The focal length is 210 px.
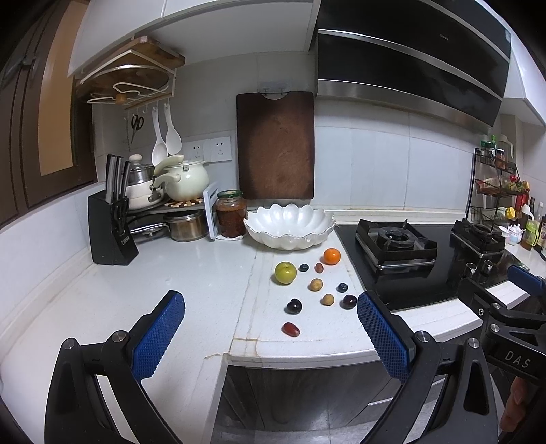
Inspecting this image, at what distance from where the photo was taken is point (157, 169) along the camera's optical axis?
0.606 meters

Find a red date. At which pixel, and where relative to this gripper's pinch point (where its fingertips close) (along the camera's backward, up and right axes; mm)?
[290, 329], offset (-191, -128, 33)

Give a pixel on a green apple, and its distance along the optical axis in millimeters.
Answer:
(285, 272), 438 millimeters

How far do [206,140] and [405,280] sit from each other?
779 mm

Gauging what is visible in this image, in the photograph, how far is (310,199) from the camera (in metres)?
0.781

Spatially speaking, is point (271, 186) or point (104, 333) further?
point (271, 186)

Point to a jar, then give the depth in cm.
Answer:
(231, 218), 65.8 cm

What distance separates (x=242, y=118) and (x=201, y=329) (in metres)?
0.651

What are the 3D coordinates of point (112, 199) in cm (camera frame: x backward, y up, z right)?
(-46.2, 8.9, -44.4)

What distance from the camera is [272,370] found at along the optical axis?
11.81 inches

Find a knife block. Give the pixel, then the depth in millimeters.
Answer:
(111, 232), 486 millimeters

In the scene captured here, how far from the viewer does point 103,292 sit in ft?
1.321

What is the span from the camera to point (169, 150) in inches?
25.00

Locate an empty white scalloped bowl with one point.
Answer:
(290, 230)

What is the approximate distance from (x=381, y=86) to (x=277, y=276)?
2.147 ft

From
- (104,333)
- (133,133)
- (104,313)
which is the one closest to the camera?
(104,333)

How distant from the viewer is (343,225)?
29.22 inches

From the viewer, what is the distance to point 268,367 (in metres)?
0.294

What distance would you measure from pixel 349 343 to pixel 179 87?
94.7 centimetres

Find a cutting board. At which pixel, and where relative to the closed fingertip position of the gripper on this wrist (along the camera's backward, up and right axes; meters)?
[275, 146], offset (-0.553, 0.328, 0.019)

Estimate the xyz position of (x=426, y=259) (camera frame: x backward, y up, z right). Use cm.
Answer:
(-45.5, -7.4, 42.4)

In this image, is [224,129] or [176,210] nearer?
[176,210]

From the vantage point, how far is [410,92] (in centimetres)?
46.7
